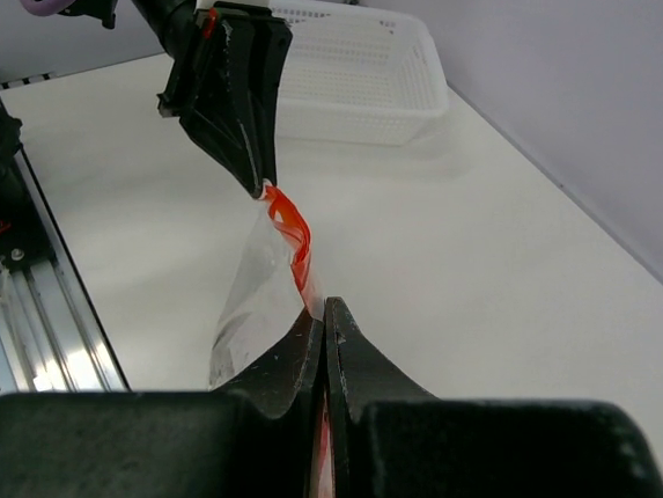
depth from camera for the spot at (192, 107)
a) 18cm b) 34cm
b
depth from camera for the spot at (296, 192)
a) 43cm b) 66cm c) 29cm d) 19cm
b
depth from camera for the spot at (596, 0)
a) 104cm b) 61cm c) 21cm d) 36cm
b
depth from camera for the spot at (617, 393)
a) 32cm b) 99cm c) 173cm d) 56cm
d
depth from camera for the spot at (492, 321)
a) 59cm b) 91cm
a
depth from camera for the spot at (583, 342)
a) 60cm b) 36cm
a
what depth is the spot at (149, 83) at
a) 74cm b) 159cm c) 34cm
a
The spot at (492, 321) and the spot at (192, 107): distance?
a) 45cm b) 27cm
a
